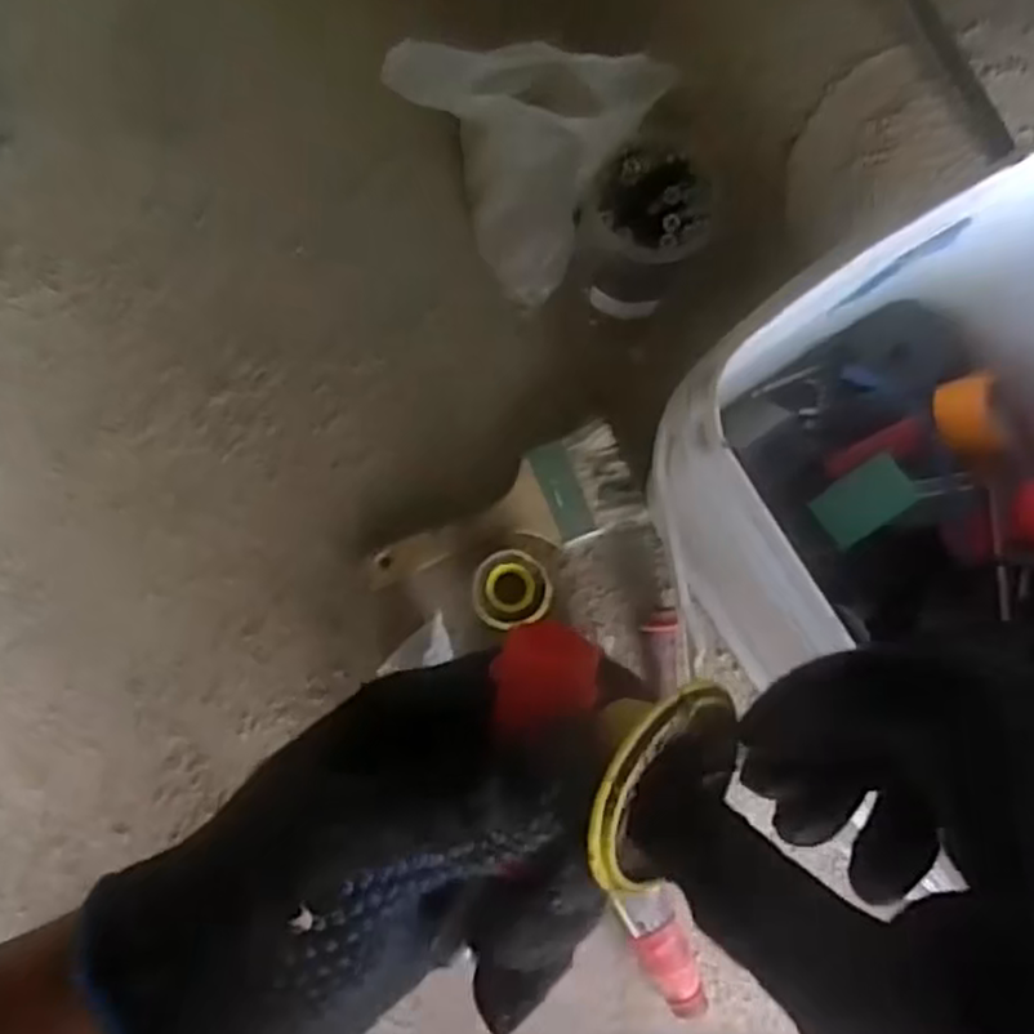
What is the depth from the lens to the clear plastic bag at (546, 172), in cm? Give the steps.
Edge pixels: (380, 74), (676, 74)
Actual size parallel to the image plane ≈ 18.6 cm
Apparent size = 676 - 380 = 296 px
Focal length ≈ 920 px
Distance from the camera = focal length · actual size / apparent size = 920 · 18.6 / 296 = 57.8 cm
